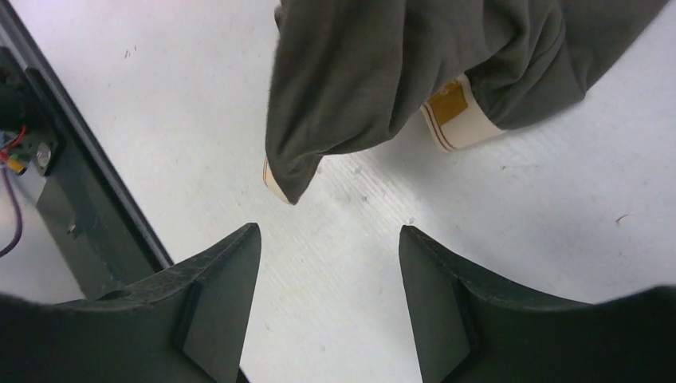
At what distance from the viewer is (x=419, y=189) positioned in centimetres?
24.0

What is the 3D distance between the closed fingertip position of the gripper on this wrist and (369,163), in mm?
116

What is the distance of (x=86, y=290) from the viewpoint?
43.7 cm

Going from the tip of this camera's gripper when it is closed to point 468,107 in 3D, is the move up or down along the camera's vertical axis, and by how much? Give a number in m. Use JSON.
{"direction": "up", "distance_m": 0.065}

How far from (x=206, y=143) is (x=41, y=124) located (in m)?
0.290

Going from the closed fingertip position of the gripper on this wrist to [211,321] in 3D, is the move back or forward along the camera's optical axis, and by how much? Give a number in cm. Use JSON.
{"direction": "back", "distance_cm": 5.9}

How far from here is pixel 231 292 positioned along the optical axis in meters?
0.109

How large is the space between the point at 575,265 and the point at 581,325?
19.1 cm

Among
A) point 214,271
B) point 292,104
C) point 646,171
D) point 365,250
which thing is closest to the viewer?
point 214,271

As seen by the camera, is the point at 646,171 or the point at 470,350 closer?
the point at 470,350

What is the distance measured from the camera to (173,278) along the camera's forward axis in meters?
0.087

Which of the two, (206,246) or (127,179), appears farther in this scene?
(127,179)

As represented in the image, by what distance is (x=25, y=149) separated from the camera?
471 millimetres

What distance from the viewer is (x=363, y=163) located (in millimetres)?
257

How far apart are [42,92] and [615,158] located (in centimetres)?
61.4

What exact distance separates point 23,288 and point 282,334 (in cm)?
48.1

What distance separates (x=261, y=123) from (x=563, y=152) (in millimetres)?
221

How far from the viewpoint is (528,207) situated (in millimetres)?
210

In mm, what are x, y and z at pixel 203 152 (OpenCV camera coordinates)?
(-126, -37, 331)

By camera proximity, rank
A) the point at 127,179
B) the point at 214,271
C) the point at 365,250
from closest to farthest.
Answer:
the point at 214,271
the point at 365,250
the point at 127,179

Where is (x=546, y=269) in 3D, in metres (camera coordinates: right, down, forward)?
(0.128, 0.047, 0.208)

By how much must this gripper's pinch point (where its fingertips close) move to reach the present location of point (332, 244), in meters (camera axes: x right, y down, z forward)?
(0.001, 0.024, 0.124)

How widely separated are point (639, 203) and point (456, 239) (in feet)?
0.326

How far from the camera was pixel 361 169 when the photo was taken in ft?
0.847

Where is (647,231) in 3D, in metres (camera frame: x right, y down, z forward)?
(0.169, 0.022, 0.185)

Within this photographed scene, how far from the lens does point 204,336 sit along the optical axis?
0.086 meters

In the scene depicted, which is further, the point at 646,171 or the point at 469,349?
the point at 646,171
